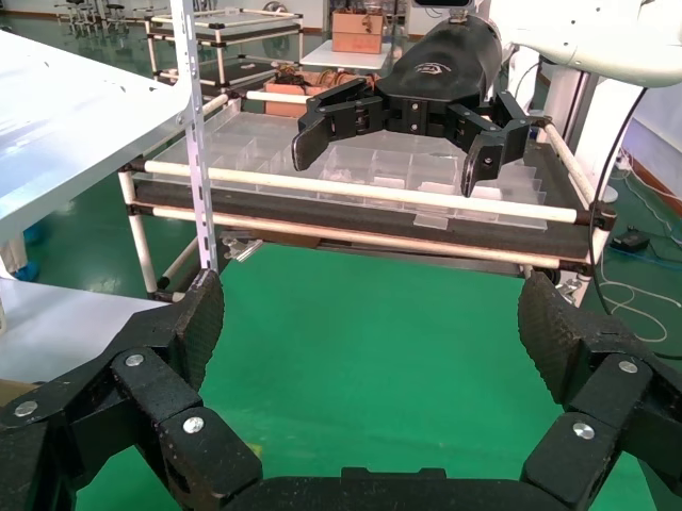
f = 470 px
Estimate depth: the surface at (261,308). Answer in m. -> Depth: 0.712 m.
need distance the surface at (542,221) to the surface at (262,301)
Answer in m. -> The distance is about 0.621 m.
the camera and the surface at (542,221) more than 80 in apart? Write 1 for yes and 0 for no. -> 0
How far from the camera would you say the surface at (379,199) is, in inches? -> Estimated at 41.4 in.
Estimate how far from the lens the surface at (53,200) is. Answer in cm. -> Approximately 40.8 cm.
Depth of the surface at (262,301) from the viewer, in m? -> Its depth is about 0.725 m.
